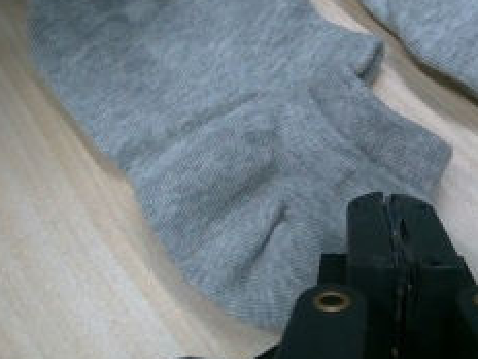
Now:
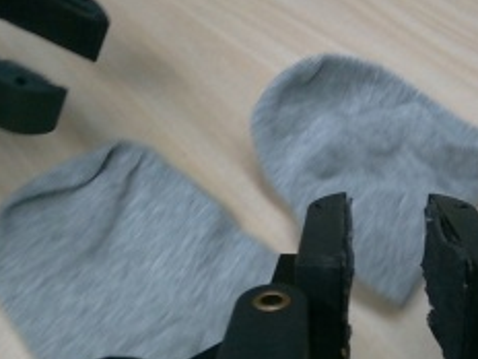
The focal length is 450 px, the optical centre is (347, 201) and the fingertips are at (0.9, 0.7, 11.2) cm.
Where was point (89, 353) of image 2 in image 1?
[148, 129]
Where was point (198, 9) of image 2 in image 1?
out of view
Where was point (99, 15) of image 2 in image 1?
out of view
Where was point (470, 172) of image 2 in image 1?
out of view
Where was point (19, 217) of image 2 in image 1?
out of view
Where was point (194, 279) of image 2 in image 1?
[270, 57]
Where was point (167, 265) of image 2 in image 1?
[237, 44]
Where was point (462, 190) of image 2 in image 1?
out of view
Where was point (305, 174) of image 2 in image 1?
out of view
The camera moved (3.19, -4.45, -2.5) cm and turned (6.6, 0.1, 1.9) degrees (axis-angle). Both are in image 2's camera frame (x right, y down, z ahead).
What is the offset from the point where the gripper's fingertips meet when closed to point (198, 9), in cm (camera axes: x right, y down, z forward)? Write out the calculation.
Match in image 1: out of view, so can't triangulate
Depth ≈ 24.1 cm
Right of the camera = (x − centre x) × depth / focal length = (198 − 347) × 24.1 / 450 = -8.0 cm
Down from the camera = (y − centre y) × depth / focal length = (9 − 201) × 24.1 / 450 = -10.3 cm
From the fingertips = (right, down, depth) − fingertips = (-8.0, -10.3, 24.1) − (0.9, 0.7, 11.2) = (-8.9, -11.0, 12.9) cm
Between the fingers? no
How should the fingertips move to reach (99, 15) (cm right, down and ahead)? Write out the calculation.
Match in image 1: out of view, so can't triangulate
Depth ≈ 16.7 cm
Right of the camera = (x − centre x) × depth / focal length = (99 − 347) × 16.7 / 450 = -9.2 cm
Down from the camera = (y − centre y) × depth / focal length = (15 − 201) × 16.7 / 450 = -6.9 cm
From the fingertips = (right, down, depth) − fingertips = (-9.2, -6.9, 16.7) − (0.9, 0.7, 11.2) = (-10.1, -7.6, 5.5) cm
Between the fingers? no
